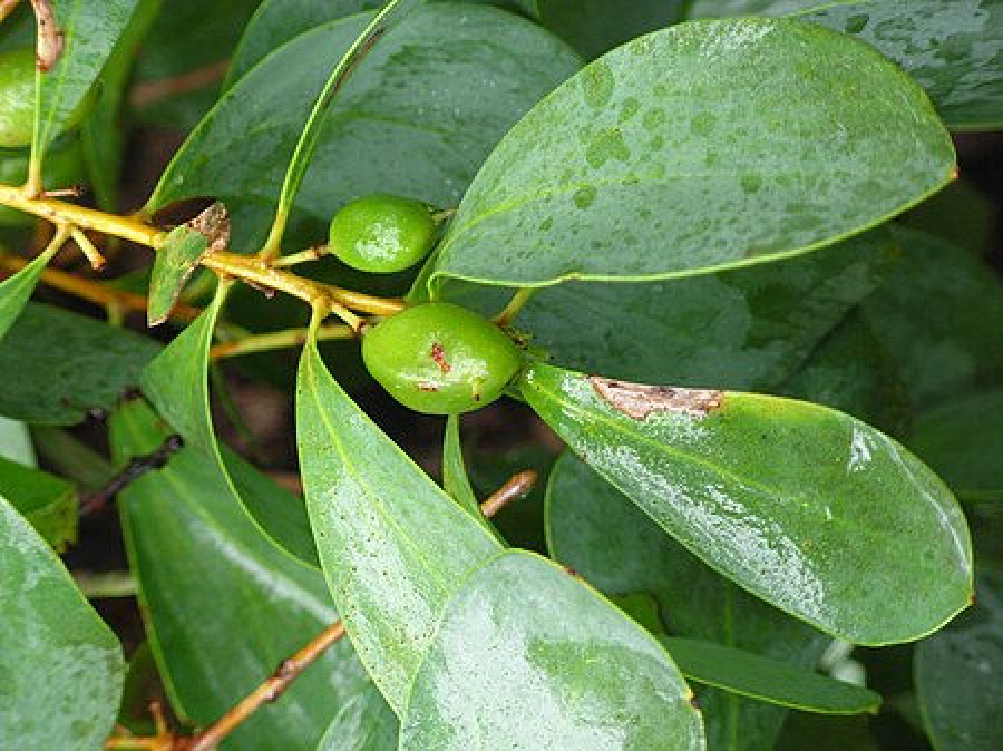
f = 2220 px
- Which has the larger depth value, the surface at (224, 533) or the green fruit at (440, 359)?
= surface at (224, 533)
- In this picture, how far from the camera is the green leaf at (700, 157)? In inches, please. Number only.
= 9.1
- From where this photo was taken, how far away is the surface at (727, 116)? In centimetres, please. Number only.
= 22.9
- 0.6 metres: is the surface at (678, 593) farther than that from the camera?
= no
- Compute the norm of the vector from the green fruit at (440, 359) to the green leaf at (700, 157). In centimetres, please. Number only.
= 3.6
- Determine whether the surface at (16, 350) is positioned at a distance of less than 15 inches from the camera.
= yes
